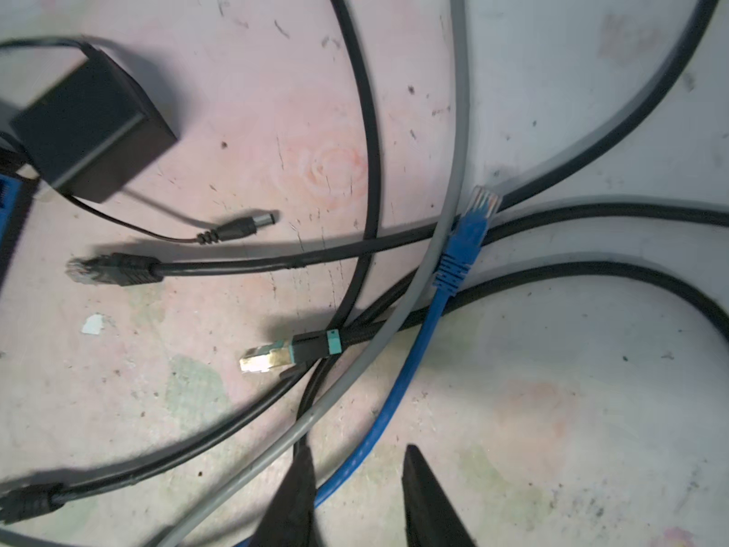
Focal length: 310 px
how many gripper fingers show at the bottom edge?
Two fingers

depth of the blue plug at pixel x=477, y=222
roughly 5.1 inches

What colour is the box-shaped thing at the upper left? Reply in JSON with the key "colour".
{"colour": "black"}

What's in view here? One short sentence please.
Several cables with plugs, a box-shaped block with a thin lead, and two gripper fingers over a stained, pale surface.

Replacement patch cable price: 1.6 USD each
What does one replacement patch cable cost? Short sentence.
One replacement patch cable costs 1.6 USD.

